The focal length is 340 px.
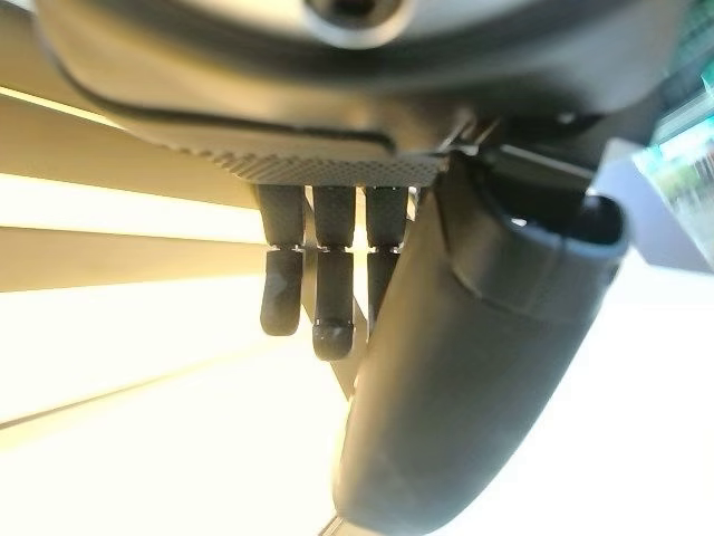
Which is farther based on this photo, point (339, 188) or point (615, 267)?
point (339, 188)

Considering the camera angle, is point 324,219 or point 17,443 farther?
point 17,443

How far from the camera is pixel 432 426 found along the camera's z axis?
0.239 feet

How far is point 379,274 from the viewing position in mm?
127

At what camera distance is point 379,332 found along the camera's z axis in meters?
0.074

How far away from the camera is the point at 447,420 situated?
0.233 feet

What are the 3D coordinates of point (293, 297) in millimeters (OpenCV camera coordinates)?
(-31, 6, 132)

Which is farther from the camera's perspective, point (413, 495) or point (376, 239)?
point (376, 239)

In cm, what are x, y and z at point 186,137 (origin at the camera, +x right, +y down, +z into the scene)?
(-3.1, -2.4, 5.7)

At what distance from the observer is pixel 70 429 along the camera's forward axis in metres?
0.254

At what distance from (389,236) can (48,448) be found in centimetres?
29.7

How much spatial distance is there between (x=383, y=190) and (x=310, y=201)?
3.3cm

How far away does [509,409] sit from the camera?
0.068 metres

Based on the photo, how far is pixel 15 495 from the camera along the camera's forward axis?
0.719 ft

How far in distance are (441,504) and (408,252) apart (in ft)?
0.214

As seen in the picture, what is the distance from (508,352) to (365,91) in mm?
49

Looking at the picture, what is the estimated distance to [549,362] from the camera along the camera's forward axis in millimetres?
62

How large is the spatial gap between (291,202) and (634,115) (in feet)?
0.309

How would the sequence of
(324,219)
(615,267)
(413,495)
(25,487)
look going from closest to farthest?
(615,267) < (413,495) < (324,219) < (25,487)

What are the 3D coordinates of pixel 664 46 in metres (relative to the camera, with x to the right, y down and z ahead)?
(0.037, -0.030, 0.042)

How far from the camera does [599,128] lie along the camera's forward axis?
5.2 cm

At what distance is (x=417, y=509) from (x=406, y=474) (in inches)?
0.59

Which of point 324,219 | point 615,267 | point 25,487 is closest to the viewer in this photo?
point 615,267
